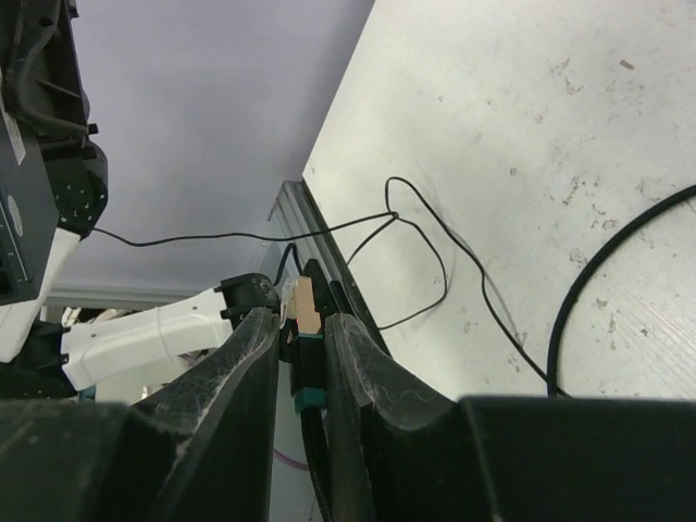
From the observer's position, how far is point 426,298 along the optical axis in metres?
0.499

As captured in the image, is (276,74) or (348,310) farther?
(276,74)

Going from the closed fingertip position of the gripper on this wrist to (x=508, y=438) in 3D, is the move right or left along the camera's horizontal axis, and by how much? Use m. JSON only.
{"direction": "right", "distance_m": 0.025}

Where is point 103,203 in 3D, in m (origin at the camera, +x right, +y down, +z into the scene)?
(-0.221, -0.052, 0.411)

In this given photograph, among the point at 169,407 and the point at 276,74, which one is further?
the point at 276,74

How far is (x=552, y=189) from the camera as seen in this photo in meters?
0.385

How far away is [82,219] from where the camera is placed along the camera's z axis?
408 mm

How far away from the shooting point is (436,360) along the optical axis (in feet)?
1.568

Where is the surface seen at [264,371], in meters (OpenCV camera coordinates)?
(-0.017, 0.023, 0.097)

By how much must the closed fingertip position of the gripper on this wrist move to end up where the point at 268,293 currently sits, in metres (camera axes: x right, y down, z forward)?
(-0.088, 0.023, 0.447)

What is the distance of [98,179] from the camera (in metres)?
0.397

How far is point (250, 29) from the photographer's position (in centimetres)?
63.8

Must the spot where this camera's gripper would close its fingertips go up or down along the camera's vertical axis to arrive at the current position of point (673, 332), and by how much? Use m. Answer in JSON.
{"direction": "down", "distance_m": 0.026}

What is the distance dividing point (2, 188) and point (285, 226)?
2.020 ft

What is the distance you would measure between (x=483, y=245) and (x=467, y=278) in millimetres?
36

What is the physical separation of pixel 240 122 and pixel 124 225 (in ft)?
0.882

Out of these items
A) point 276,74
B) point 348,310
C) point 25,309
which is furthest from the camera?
point 276,74

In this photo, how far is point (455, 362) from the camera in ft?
1.497

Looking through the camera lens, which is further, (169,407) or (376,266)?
(376,266)

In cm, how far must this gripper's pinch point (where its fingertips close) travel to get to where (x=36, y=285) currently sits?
15.3

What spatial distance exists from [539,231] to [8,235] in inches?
14.25

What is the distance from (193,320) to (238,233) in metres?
0.338

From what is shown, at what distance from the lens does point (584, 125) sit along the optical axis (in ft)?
1.206

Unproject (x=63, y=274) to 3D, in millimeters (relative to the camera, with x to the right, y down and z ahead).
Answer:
(-507, 24, 802)

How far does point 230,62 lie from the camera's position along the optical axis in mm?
657

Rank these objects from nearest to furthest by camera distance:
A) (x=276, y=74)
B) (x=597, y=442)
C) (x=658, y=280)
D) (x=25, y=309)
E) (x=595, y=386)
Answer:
(x=597, y=442) < (x=658, y=280) < (x=595, y=386) < (x=25, y=309) < (x=276, y=74)

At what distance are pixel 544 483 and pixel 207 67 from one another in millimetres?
714
